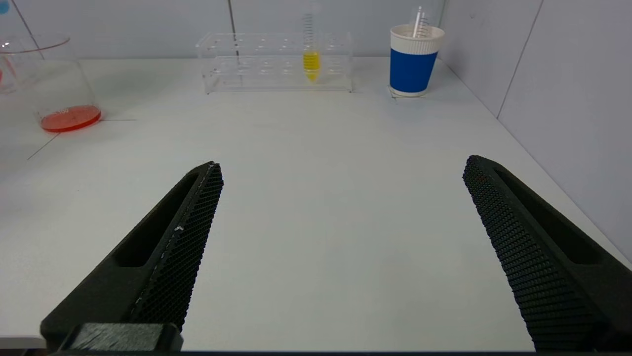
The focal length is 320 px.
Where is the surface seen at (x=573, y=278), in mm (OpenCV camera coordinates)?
(55, 21, 69)

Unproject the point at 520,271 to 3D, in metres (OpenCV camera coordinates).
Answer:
(0.056, 0.024, 0.088)

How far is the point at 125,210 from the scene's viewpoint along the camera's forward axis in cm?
30.6

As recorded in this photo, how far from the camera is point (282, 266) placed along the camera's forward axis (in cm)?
25.7

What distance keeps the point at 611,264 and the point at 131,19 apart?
763mm

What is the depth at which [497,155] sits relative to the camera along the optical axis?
0.379 meters

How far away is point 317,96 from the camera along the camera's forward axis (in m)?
0.504

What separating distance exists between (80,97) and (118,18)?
0.284 metres

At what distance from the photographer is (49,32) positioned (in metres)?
0.627

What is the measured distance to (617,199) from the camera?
10.70 inches

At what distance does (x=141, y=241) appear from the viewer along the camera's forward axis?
0.086 m

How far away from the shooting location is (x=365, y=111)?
46.7cm

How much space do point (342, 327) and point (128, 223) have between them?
0.214 meters

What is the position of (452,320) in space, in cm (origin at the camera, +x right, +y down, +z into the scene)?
(9.3, 9.6, 22.1)

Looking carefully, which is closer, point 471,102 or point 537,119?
point 537,119

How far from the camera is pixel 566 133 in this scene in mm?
326

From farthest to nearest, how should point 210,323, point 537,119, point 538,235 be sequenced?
point 537,119 → point 210,323 → point 538,235

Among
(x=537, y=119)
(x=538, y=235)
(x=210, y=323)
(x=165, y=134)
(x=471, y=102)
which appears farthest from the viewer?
(x=471, y=102)

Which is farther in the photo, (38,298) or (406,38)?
(406,38)

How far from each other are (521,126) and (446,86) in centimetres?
17.3

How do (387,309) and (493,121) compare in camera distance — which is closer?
(387,309)

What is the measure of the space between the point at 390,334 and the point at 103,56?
75.4 centimetres

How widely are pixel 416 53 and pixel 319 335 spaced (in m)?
0.393
